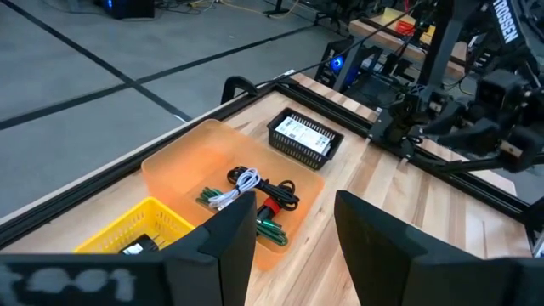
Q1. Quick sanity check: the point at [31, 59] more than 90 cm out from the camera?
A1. Yes

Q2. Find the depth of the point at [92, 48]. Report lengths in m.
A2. 2.279

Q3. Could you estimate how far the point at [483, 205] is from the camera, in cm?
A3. 67.7

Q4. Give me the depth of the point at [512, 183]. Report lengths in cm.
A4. 79.3

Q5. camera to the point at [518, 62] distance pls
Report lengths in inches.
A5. 17.6

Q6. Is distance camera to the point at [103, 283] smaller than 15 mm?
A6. No

